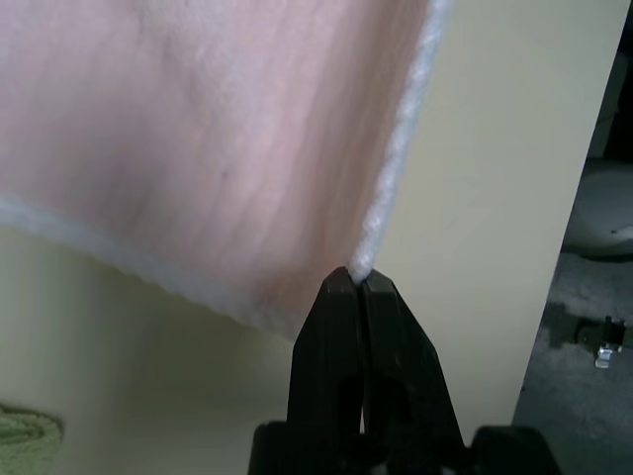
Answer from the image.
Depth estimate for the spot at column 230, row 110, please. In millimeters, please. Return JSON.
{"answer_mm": 151}
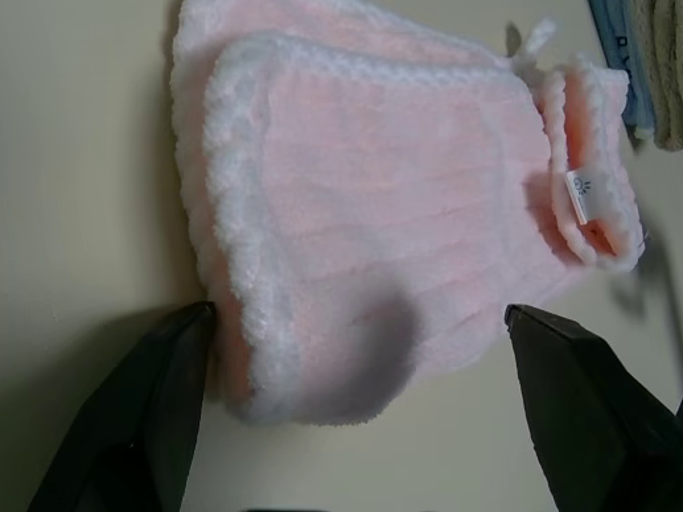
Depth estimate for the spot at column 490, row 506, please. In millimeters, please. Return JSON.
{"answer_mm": 211}
